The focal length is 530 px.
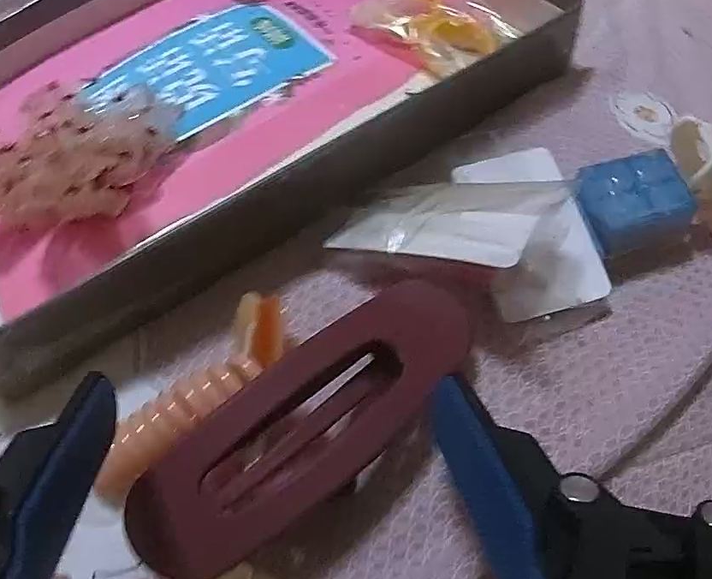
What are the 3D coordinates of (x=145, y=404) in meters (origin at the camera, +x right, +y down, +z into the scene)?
(-0.061, 0.035, 0.144)

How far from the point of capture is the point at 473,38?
22.4cm

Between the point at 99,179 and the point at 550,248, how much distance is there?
0.539 ft

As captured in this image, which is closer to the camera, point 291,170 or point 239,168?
point 291,170

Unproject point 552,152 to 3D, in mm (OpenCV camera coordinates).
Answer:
(83, -54, 203)

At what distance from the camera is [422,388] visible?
0.136m

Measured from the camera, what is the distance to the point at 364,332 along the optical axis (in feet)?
0.449

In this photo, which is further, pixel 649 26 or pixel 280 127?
pixel 649 26

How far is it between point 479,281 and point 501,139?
0.070 m

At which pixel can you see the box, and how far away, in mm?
[136,296], 158 mm

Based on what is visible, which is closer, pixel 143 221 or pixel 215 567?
pixel 215 567

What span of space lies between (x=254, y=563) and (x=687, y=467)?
0.135 metres

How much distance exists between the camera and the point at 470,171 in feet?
0.619

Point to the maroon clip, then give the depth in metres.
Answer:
(299, 433), 0.123 metres

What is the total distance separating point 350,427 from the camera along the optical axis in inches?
4.94

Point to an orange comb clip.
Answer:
(179, 416)

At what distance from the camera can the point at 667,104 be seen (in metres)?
0.214

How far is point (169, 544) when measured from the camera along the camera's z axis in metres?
0.109

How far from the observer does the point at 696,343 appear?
15.4 cm

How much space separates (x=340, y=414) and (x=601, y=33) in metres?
0.249
